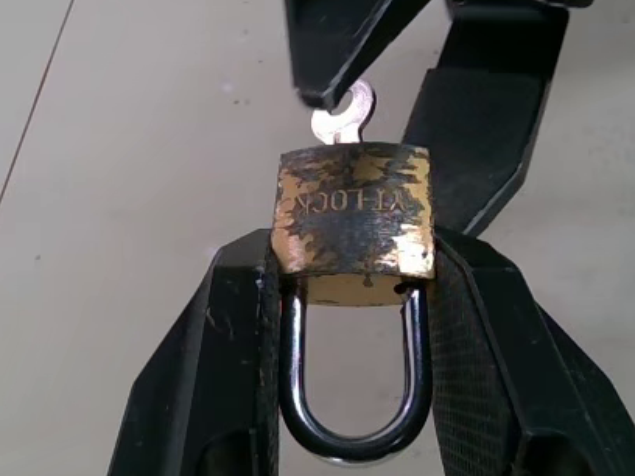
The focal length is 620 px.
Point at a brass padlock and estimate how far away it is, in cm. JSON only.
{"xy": [354, 243], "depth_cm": 9.0}
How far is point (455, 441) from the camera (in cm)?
7.6
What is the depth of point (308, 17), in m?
0.095
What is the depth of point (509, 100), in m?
0.127
